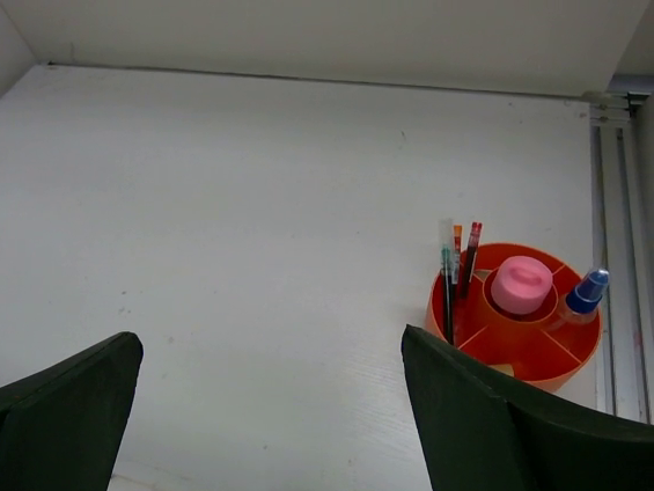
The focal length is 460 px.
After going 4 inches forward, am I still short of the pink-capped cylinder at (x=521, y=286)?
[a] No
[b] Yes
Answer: b
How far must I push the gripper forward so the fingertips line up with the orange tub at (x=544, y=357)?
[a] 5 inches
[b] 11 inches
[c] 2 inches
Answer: a
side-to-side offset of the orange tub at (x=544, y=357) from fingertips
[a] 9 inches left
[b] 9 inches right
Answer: b
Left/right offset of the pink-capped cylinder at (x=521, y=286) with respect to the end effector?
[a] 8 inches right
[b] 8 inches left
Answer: a
